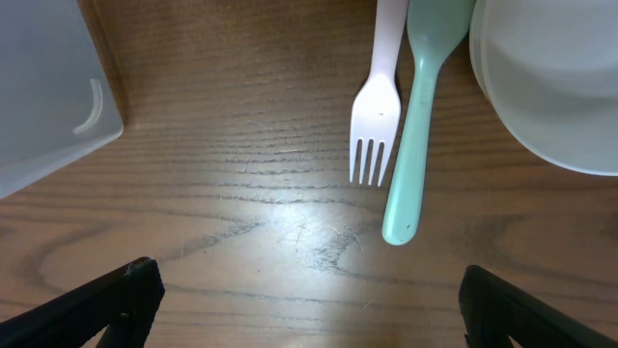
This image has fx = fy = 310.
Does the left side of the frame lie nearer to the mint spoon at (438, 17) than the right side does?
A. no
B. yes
A.
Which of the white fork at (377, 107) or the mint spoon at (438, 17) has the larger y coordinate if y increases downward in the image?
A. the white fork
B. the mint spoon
A.
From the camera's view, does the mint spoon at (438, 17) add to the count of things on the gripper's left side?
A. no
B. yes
A.
